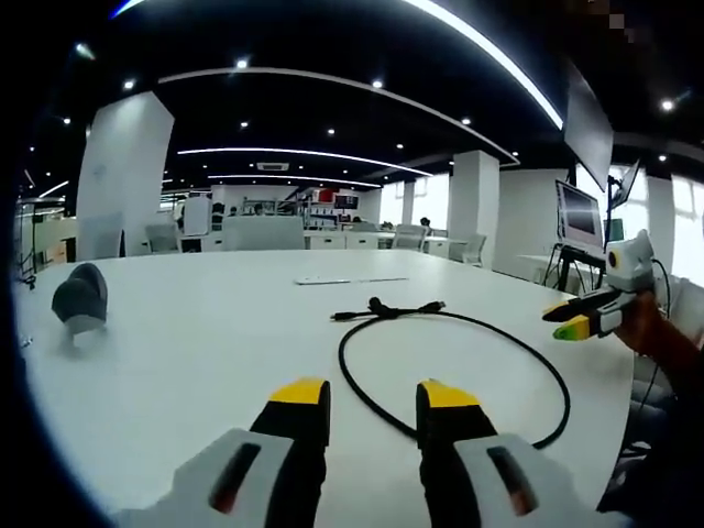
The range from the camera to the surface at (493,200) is 13.4 ft.
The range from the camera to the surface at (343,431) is 0.5 ft.
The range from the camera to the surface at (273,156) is 16.6 ft.
